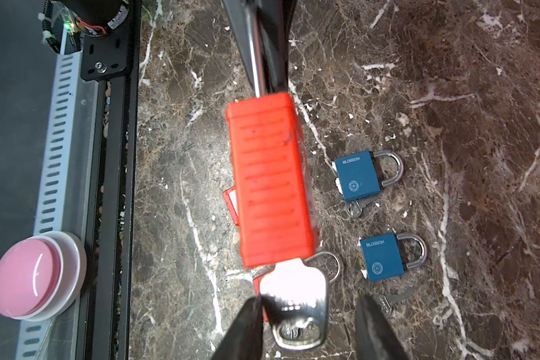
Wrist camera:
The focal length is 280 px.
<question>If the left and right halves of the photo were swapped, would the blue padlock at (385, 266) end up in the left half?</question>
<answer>yes</answer>
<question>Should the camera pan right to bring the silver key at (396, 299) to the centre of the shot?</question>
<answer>yes</answer>
